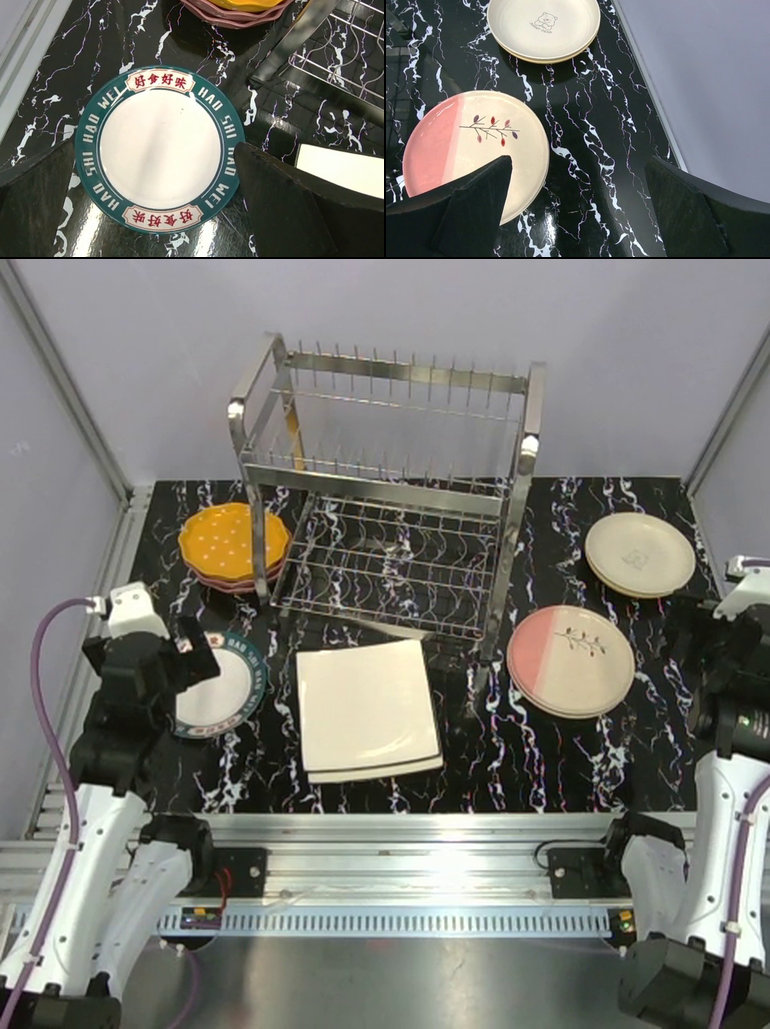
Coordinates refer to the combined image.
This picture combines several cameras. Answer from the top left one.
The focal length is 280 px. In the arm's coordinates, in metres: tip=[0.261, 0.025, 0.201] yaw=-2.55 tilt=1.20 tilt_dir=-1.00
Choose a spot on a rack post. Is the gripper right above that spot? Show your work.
Rack post: at (314, 13)
Spot straight below the gripper: (150, 182)
Error right in the image ~ 0.140 m
Error up in the image ~ 0.133 m
Image right, in the arm's axes = (cos(yaw), sin(yaw)) = (cos(-2.55), sin(-2.55)) = (-0.830, -0.558)
Image up, in the arm's axes = (-sin(yaw), cos(yaw)) = (0.558, -0.830)
Move = error right * image right + error up * image up = 0.140 * (-0.830, -0.558) + 0.133 * (0.558, -0.830) = (-0.042, -0.189) m
Goal = tip + move = (0.261, 0.025) + (-0.042, -0.189) = (0.219, -0.164) m
Length of the move = sqrt((-0.042)**2 + (-0.189)**2) = 0.194 m
Lined up (within 0.02 m)? 0.194 >= 0.02, so no
